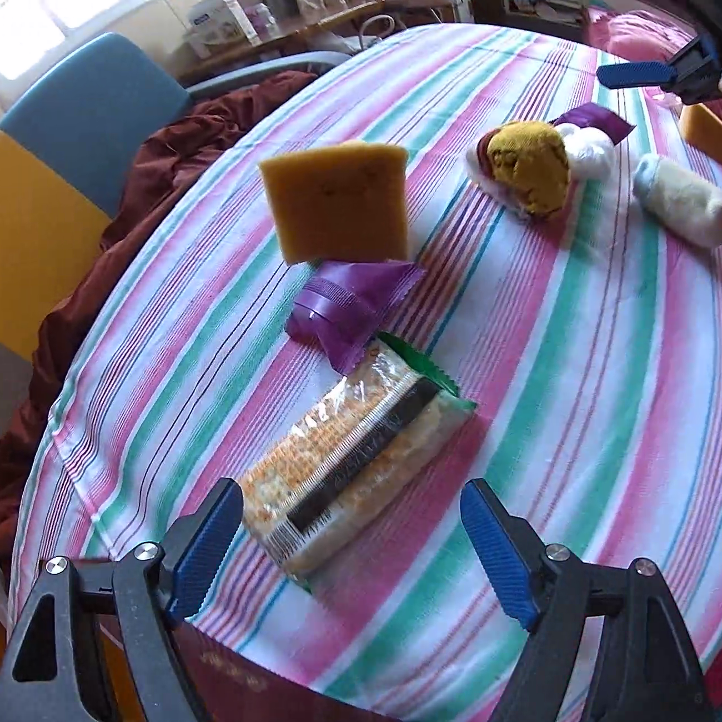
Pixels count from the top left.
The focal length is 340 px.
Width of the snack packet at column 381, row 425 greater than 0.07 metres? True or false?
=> false
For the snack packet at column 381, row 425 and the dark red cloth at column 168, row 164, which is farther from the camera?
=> the dark red cloth
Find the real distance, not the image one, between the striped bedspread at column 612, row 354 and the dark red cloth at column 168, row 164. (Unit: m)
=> 0.518 metres
